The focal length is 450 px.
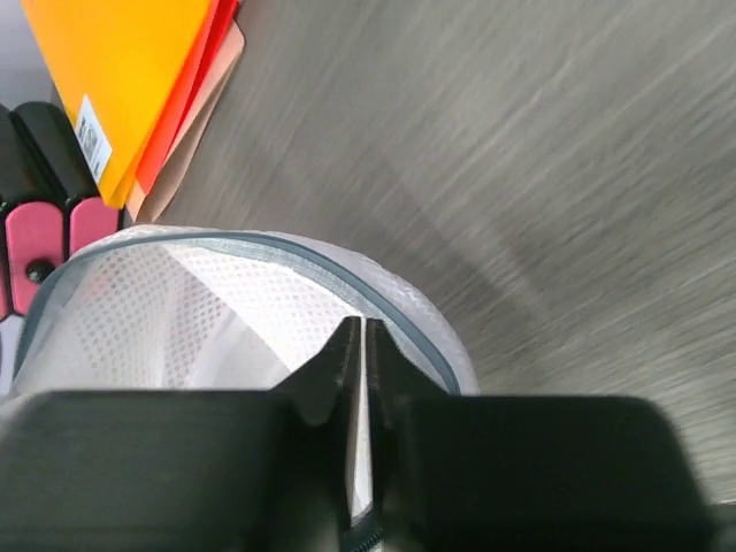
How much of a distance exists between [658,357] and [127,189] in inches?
17.35

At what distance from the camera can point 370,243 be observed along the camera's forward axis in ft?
0.918

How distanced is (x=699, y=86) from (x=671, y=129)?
0.051 ft

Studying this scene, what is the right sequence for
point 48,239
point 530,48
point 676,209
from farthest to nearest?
point 48,239 → point 530,48 → point 676,209

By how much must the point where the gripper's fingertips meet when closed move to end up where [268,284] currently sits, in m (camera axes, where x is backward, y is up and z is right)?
(-0.039, 0.014, -0.039)

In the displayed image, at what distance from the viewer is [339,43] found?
26.3 cm

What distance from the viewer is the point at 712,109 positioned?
6.14 inches

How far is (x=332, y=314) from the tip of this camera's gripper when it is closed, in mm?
35

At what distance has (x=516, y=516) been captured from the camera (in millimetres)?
30

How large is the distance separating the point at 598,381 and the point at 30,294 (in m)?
0.607

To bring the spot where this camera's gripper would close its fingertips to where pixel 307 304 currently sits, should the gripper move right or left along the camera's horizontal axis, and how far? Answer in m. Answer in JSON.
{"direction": "left", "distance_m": 0.023}

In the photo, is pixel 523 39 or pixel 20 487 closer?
pixel 20 487

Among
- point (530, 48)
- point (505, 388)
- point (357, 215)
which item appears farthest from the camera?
point (357, 215)

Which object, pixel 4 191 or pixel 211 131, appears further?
pixel 4 191

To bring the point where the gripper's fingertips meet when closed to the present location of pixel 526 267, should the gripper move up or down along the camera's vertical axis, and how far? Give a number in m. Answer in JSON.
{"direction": "up", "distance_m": 0.022}

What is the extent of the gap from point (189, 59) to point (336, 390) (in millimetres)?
334

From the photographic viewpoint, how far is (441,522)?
30 mm

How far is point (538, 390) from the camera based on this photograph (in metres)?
0.224

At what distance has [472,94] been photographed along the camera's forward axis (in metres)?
0.215

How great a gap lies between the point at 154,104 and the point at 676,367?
393 millimetres

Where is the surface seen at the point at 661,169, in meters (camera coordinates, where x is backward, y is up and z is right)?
(-0.170, 0.040, 0.111)

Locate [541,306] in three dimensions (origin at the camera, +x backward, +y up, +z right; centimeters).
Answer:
(-21.4, -1.5, 8.2)

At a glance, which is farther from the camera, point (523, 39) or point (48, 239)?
point (48, 239)

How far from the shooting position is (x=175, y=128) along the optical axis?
0.368 metres

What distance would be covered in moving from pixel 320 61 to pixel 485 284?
17.0 centimetres

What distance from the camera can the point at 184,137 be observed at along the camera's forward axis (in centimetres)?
39.4

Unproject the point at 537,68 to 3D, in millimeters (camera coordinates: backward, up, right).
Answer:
(-192, 89, 72)
